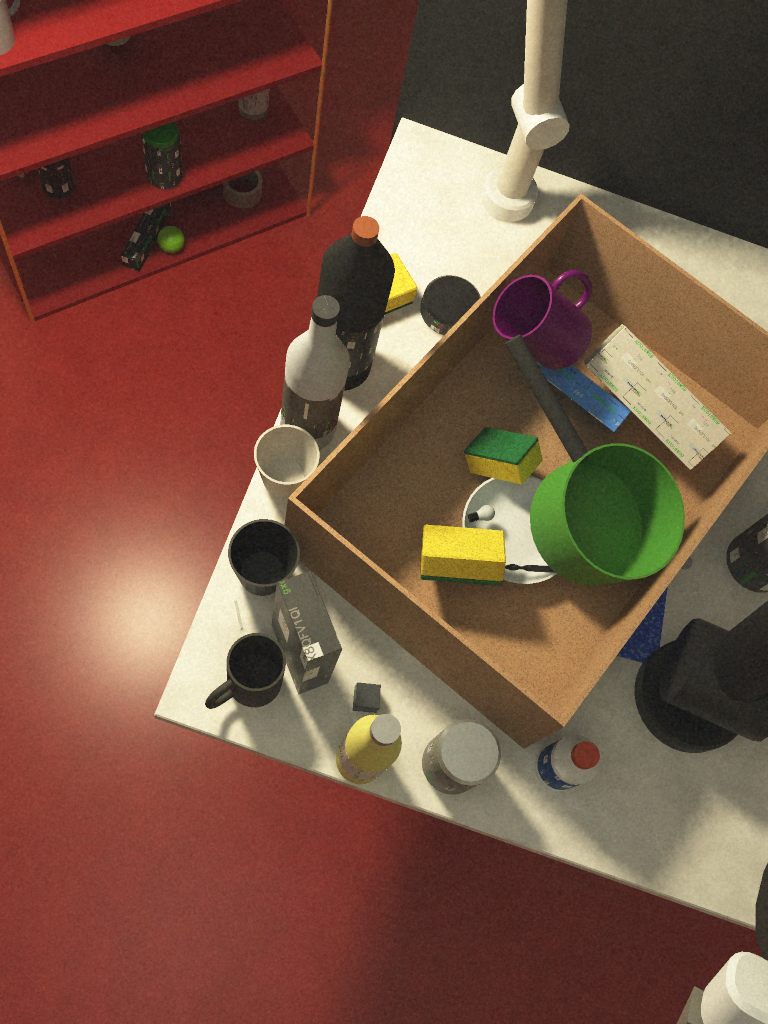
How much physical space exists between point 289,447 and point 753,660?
0.627 meters

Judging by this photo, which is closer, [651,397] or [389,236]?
[651,397]

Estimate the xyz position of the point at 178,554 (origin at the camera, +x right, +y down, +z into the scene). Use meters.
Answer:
(-0.439, 0.091, 2.191)

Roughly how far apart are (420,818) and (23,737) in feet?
2.631

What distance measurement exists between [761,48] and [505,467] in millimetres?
624

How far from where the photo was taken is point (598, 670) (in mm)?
1153

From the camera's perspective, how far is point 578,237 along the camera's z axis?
1.446m

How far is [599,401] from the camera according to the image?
4.487ft

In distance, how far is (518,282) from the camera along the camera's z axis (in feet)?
4.262

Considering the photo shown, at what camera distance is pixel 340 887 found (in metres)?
1.997

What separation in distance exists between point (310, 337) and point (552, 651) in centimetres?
51.1

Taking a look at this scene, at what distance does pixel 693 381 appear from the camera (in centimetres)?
150.5

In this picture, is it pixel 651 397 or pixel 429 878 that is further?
pixel 429 878

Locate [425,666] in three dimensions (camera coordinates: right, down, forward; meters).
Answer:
(0.053, 0.196, 1.301)

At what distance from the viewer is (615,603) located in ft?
4.474

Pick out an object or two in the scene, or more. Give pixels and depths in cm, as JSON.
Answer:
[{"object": "can", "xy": [461, 757], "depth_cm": 115.7}, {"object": "cup", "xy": [285, 458], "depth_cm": 137.3}]

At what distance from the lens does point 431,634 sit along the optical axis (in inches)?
46.94

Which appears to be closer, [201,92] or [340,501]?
[340,501]
